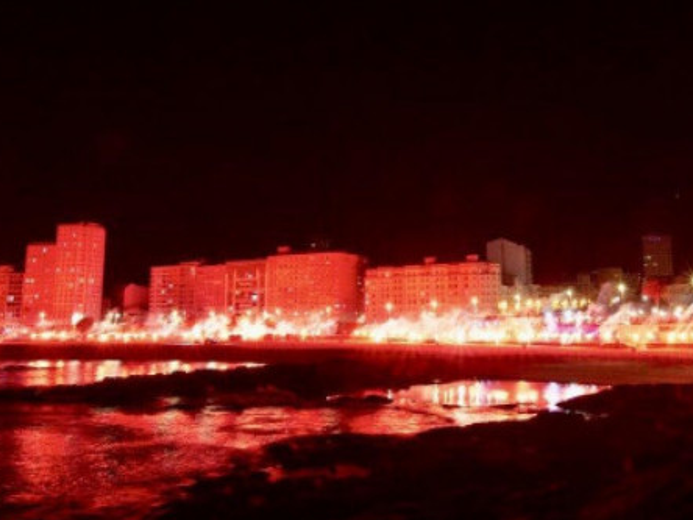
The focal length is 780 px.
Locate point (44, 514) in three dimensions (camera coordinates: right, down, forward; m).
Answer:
(-5.45, 4.63, 15.27)

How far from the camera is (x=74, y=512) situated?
1532 cm

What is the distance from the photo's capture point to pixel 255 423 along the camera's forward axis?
1080 inches

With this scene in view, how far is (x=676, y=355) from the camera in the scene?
1543 inches

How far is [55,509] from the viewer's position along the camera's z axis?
51.3 ft

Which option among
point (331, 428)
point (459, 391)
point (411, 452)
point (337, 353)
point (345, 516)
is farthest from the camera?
point (337, 353)

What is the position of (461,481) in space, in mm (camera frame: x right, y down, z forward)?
(2196, 4209, 14848)

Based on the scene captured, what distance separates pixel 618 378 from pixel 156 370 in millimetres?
36176

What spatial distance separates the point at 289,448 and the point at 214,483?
2.73m

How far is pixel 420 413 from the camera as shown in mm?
28274

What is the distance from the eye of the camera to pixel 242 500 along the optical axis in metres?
14.5

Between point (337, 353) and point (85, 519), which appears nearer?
point (85, 519)

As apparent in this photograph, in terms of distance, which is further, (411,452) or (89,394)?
(89,394)

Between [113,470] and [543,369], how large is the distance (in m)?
28.4

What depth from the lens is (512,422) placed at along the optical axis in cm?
2245

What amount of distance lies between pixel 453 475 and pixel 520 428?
629cm

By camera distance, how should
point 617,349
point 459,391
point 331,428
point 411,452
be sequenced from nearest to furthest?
point 411,452
point 331,428
point 459,391
point 617,349

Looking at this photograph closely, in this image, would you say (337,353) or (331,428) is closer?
(331,428)

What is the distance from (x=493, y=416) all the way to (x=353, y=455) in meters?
9.13

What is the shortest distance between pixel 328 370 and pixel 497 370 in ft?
37.9

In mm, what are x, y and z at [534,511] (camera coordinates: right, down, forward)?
(2849, 3799, 11698)

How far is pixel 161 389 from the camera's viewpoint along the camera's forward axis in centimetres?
4094

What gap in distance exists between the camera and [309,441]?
67.7 ft
